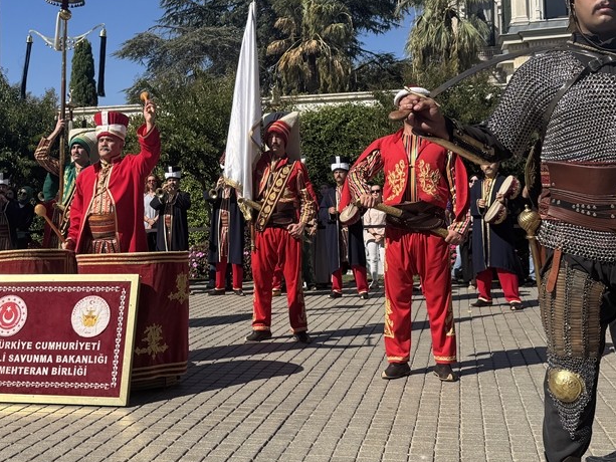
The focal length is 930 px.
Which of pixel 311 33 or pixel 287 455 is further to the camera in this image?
pixel 311 33

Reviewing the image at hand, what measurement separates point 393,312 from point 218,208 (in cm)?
861

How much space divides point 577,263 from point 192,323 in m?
8.07

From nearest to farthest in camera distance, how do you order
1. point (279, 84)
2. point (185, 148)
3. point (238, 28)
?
point (185, 148), point (279, 84), point (238, 28)

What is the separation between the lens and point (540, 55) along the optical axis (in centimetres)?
417

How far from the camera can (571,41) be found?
4228 millimetres

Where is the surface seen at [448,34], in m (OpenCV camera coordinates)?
(5.62, -7.92, 37.74)

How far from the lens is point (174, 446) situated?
17.2ft

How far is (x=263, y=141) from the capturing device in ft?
31.1

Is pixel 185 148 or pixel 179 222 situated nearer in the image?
pixel 179 222

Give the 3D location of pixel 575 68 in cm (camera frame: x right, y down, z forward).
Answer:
(110, -68, 396)

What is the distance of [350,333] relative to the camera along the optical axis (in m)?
10.4

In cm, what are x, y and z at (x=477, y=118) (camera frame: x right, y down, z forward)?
(349, -236, 1966)

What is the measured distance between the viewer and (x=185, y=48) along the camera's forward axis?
132ft

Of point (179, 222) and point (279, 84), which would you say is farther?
point (279, 84)

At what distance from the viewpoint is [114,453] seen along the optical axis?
5.09m

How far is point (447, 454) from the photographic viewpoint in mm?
5163

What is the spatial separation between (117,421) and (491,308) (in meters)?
8.23

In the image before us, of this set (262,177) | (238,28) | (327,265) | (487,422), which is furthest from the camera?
(238,28)

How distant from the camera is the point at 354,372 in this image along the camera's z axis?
7.86m

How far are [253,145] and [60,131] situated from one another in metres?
1.98

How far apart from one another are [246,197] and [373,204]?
2.62 m

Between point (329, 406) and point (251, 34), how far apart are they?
437 centimetres
